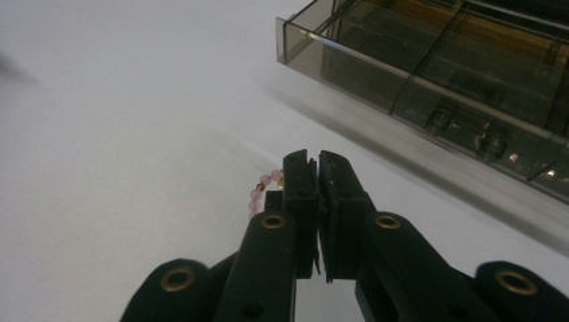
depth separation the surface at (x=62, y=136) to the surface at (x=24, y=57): 6 cm
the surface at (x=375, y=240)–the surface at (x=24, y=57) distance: 38 cm
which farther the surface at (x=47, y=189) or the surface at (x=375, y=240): the surface at (x=47, y=189)
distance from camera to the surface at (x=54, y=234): 19 cm
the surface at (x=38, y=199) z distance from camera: 20 cm
